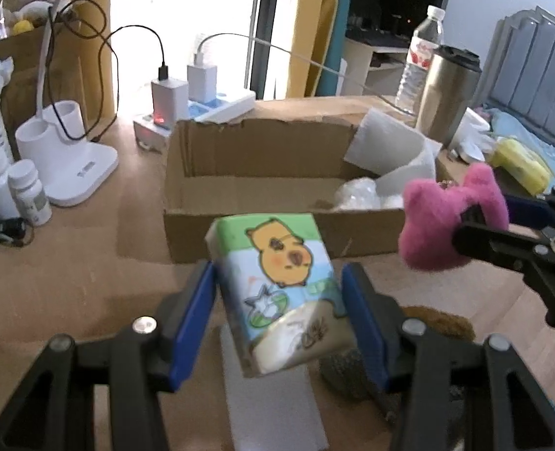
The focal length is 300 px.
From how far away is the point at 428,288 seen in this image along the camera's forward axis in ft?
0.817

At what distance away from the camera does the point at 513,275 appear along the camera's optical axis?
0.265 m

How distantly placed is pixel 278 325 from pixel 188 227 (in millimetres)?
116

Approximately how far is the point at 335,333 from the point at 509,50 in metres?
2.286

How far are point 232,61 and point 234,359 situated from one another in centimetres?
146.0

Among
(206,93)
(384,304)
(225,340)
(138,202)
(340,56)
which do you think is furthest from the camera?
(340,56)

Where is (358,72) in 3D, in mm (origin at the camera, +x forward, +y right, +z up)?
(1181, 364, 677)

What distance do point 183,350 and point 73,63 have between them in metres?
0.376

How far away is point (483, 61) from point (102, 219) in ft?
7.591

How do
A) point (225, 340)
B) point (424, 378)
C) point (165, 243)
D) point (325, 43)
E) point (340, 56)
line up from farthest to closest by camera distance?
point (340, 56) > point (325, 43) > point (165, 243) > point (225, 340) > point (424, 378)

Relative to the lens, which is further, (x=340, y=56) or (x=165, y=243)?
(x=340, y=56)

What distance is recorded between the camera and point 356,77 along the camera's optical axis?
1.201m

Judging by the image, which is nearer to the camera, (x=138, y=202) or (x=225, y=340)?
(x=225, y=340)

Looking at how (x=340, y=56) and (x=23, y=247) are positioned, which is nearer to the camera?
(x=23, y=247)

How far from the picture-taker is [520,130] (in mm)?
1258

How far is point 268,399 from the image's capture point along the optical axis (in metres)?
0.170

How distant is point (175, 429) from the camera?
0.147 meters

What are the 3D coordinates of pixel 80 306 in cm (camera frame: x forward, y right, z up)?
(19.0, -15.1, -6.7)

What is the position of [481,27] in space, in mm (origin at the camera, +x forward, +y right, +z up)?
(1340, 1405, 1295)

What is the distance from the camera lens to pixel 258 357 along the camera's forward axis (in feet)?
0.314

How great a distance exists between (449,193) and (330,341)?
0.329ft

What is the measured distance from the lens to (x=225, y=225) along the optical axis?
4.65 inches

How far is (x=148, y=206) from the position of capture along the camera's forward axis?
10.86 inches
